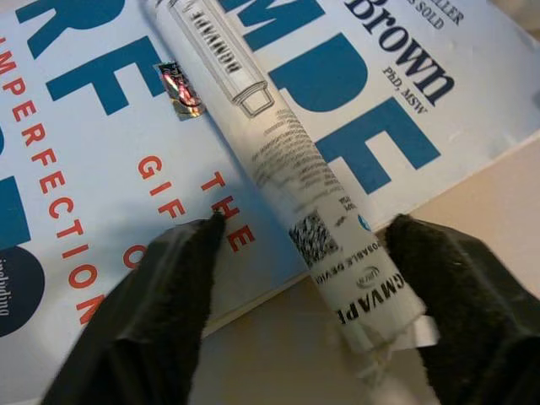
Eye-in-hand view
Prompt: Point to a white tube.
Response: x=278, y=159

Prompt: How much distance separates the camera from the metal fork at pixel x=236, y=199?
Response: Metal fork not found

